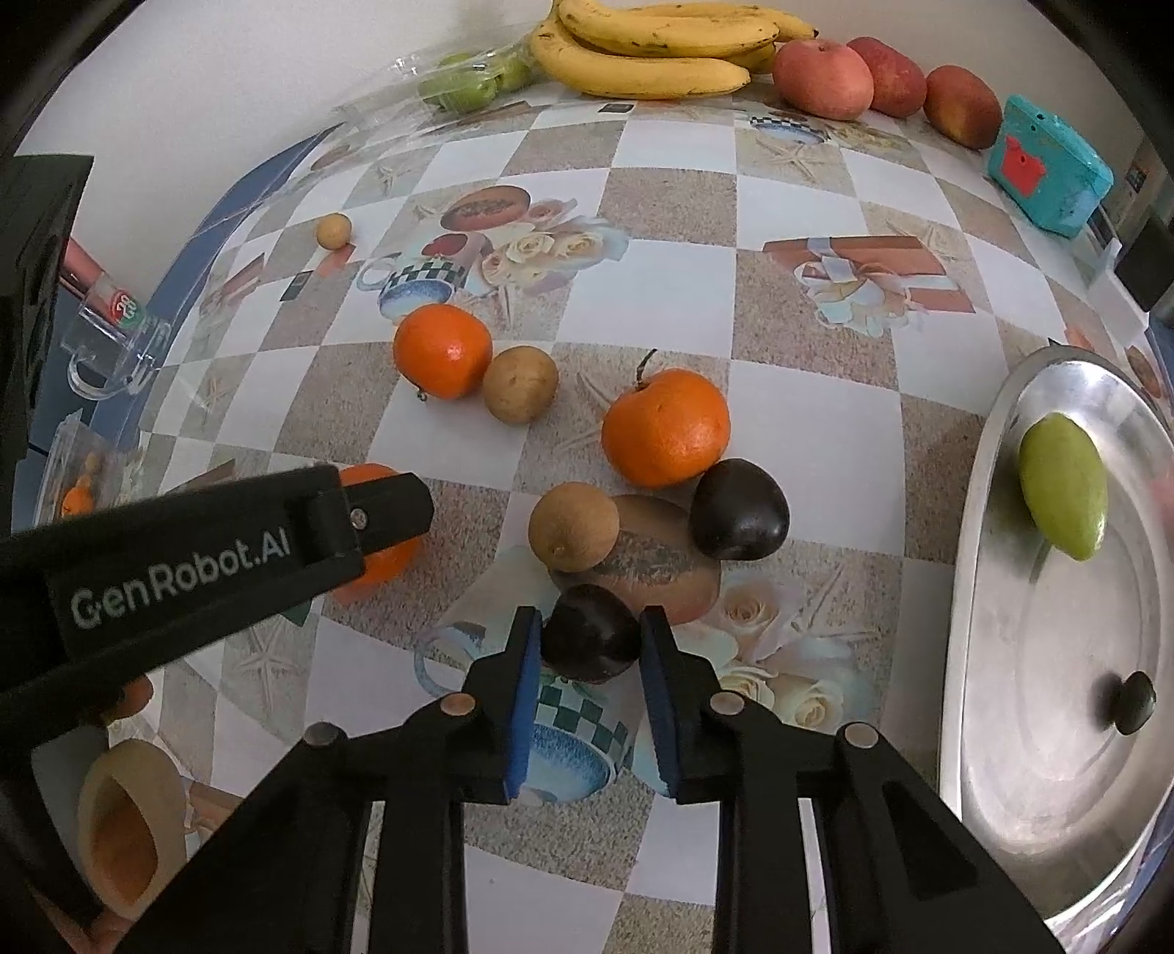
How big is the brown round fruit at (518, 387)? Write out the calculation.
Real span ≈ 2.6 cm
Endpoints: (505, 422), (534, 347)
Span in pixels = √((534 − 505)² + (422 − 347)²) = 80 px
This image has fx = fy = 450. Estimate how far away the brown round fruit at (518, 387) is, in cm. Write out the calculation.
Distance = focal length × real span ÷ span in pixels = 450 × 2.6 ÷ 80 = 14.6 cm
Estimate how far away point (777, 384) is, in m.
0.140
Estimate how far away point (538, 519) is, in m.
0.123
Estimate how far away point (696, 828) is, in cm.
10.5
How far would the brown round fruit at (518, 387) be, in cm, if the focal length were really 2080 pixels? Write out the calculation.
Distance = focal length × real span ÷ span in pixels = 2080 × 2.6 ÷ 80 = 67.6 cm
